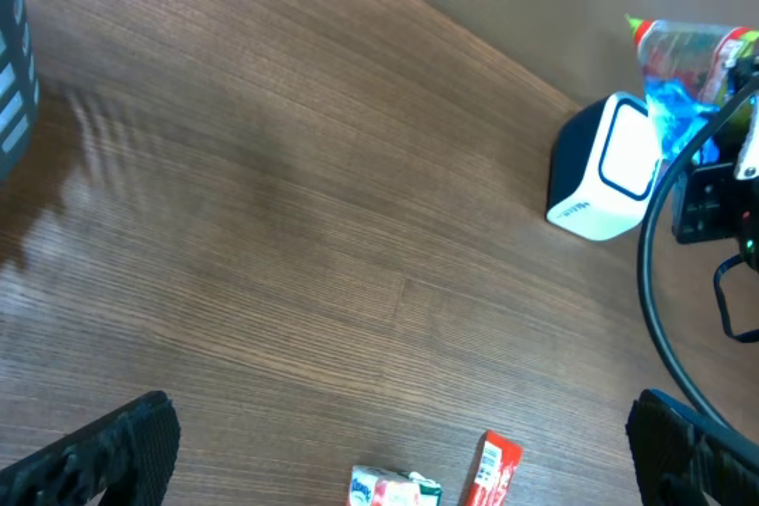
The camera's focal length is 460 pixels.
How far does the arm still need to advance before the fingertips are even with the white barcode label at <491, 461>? 18.6 centimeters.
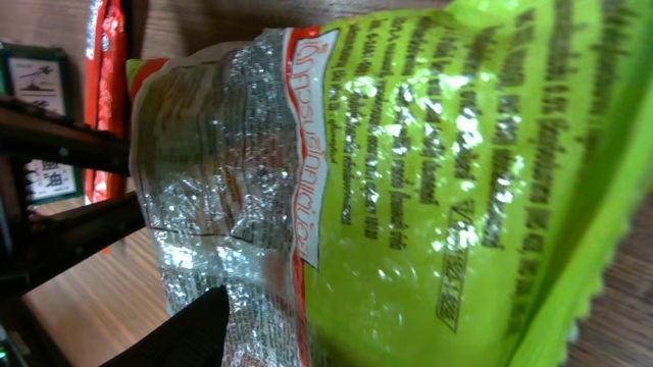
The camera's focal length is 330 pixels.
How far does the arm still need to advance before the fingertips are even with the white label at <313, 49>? 1.2 centimeters.
